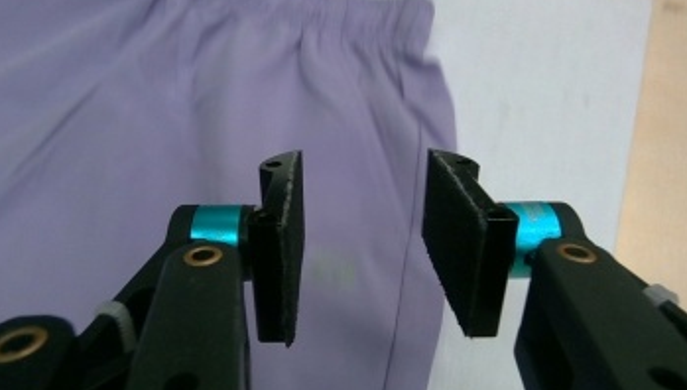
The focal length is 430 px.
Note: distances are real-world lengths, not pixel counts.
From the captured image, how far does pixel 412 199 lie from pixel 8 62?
25.2 cm

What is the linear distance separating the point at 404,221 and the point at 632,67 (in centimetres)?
16.9

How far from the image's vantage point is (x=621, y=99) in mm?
235

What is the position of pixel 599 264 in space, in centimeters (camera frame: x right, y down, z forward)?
(4.3, 1.2, 7.2)

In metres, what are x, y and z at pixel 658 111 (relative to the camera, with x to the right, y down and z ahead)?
(0.178, -0.047, 0.248)

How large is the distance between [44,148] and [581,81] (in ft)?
0.952

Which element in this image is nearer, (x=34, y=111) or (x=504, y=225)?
(x=504, y=225)

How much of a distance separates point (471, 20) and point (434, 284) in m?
0.177

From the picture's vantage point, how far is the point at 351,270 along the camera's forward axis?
7.10 inches

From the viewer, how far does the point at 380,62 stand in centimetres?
25.0

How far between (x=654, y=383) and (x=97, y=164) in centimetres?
22.9

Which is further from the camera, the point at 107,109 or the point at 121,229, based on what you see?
the point at 107,109

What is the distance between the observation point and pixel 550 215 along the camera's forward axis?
0.087 metres

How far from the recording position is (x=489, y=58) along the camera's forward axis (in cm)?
25.2

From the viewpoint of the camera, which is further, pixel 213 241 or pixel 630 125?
pixel 630 125

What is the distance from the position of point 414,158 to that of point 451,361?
0.315 ft

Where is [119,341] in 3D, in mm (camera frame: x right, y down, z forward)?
(-35, 23, 65)

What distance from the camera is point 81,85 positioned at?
24.0 centimetres

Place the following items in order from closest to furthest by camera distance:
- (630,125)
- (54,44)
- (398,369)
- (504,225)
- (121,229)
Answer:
(504,225), (398,369), (121,229), (630,125), (54,44)

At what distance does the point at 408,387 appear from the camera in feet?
0.511

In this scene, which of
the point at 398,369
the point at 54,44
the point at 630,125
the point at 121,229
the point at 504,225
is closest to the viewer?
the point at 504,225

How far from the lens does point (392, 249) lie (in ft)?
0.610

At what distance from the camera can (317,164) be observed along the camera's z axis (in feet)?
0.690
